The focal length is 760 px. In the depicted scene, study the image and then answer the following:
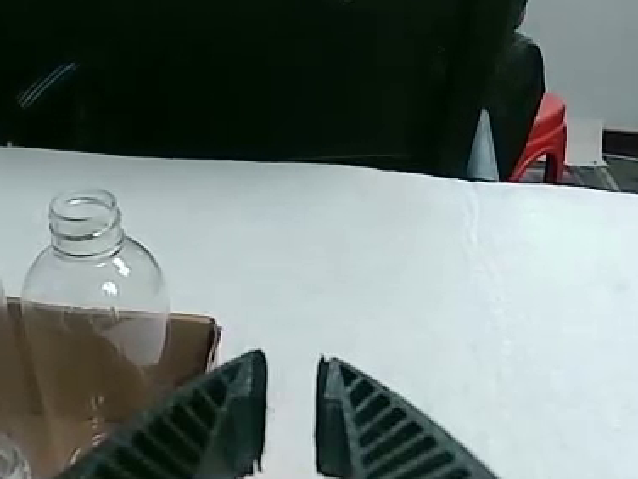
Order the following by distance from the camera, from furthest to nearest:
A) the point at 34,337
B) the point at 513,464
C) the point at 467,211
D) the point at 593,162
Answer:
the point at 593,162 → the point at 467,211 → the point at 513,464 → the point at 34,337

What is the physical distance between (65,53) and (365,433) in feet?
2.008

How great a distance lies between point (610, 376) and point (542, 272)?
8.0cm

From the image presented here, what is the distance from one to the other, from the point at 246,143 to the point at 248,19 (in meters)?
0.131

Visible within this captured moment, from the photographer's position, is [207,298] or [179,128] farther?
[179,128]

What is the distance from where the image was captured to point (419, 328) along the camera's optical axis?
0.358 m

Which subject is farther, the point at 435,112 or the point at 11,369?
the point at 435,112

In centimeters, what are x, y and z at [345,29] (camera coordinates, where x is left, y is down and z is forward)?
(-2.0, -16.1, 59.3)

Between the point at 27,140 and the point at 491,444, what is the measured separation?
58.0cm

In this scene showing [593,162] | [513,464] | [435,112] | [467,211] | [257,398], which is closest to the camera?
[257,398]

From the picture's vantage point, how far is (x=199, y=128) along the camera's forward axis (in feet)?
2.263

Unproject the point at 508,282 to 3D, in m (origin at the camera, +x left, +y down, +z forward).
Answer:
(-0.097, 0.022, 0.394)

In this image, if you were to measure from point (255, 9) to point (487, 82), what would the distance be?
0.194 m

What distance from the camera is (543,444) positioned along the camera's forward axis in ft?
0.986

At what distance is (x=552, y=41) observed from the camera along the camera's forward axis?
2354 mm

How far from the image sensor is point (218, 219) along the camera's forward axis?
42.8 centimetres

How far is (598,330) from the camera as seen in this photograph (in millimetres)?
365

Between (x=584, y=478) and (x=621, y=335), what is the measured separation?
0.098 metres

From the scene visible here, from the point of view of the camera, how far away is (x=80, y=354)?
22.2cm

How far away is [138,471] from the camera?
3.88 inches

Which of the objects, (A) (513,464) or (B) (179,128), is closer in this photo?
(A) (513,464)

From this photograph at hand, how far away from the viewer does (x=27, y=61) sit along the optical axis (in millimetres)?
668

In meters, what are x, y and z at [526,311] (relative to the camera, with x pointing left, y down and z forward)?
(-0.101, 0.035, 0.373)
